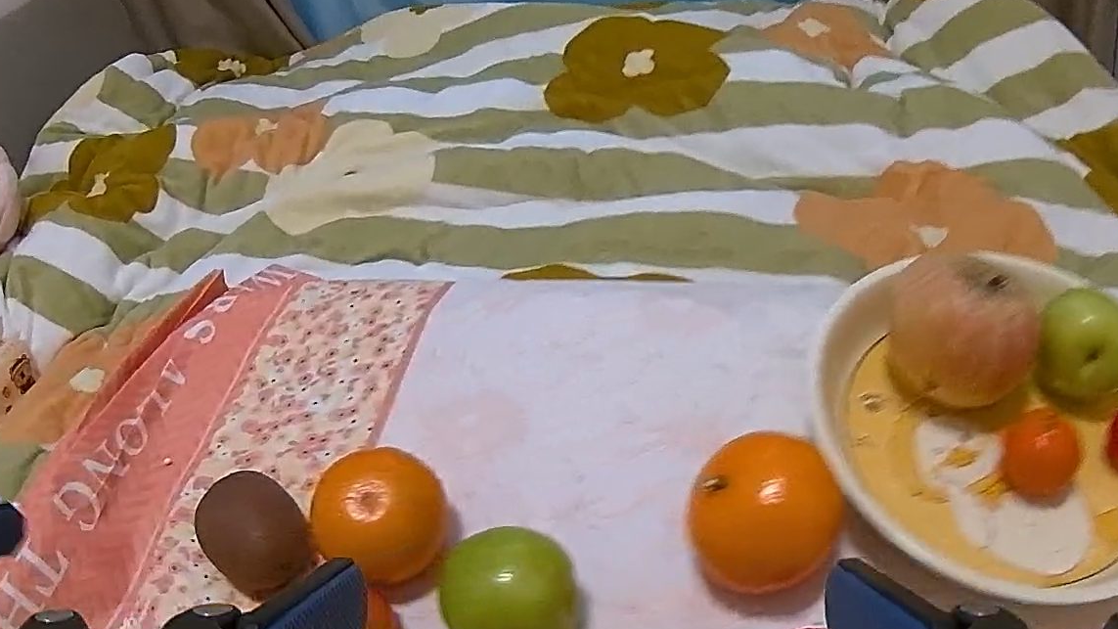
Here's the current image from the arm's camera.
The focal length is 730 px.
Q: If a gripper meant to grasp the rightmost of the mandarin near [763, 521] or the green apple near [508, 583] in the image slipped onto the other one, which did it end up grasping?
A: the green apple
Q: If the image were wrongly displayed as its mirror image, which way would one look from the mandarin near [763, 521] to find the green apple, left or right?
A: right
